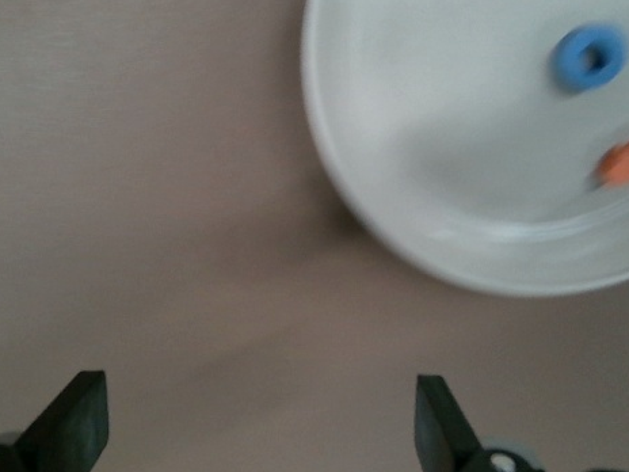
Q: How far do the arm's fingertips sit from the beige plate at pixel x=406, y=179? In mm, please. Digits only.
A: 105
